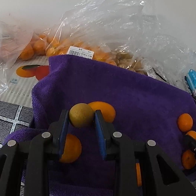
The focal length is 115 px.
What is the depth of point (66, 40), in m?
0.249
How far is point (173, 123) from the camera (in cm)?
16.5
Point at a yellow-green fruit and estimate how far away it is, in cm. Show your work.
Position in the image: (80, 114)
Opposite edges: (78, 103), (84, 126)
Span in pixels = √((84 - 78)² + (126 - 103)²) = 24 px
True span ≈ 2.4 cm
Depth = focal length · true span / span in pixels = 115 · 2.4 / 24 = 11.5 cm
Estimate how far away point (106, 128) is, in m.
0.086
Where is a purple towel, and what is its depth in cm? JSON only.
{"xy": [139, 95], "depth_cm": 20.8}
